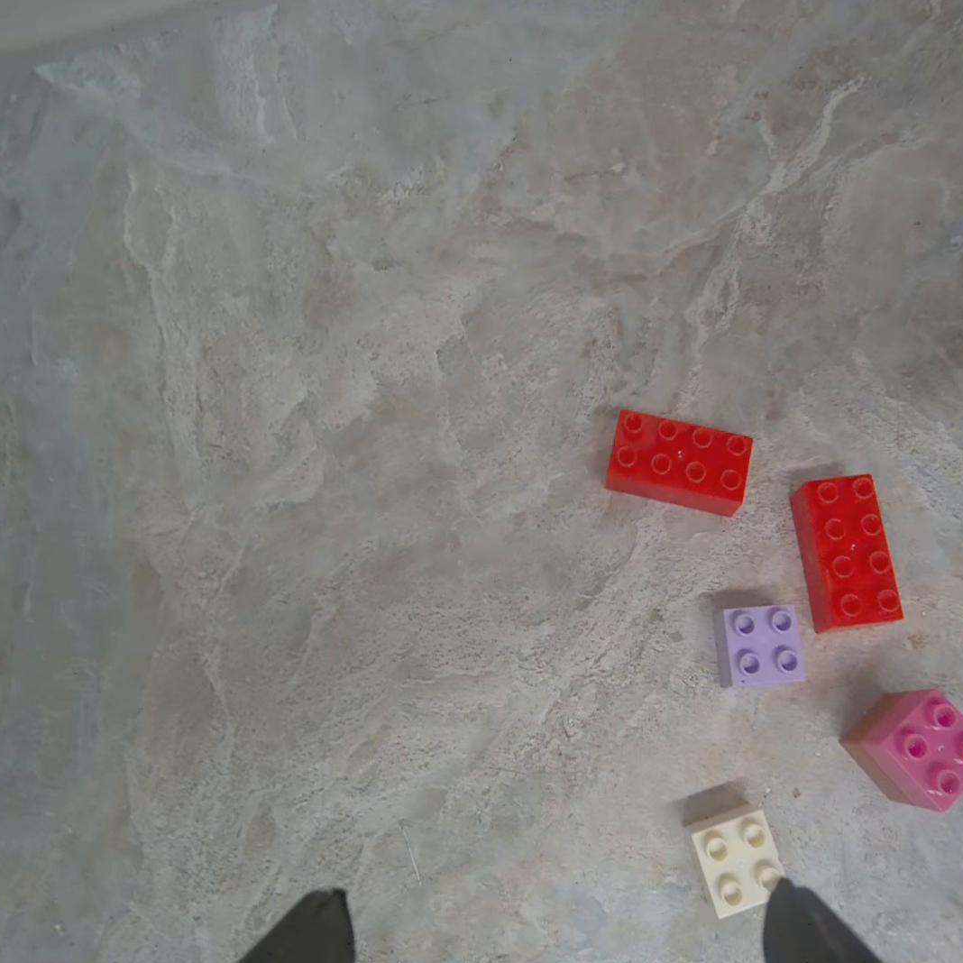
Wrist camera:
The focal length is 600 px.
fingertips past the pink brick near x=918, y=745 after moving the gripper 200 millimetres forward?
yes
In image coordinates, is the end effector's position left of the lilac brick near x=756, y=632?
yes
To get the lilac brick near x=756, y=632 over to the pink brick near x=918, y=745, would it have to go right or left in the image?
right
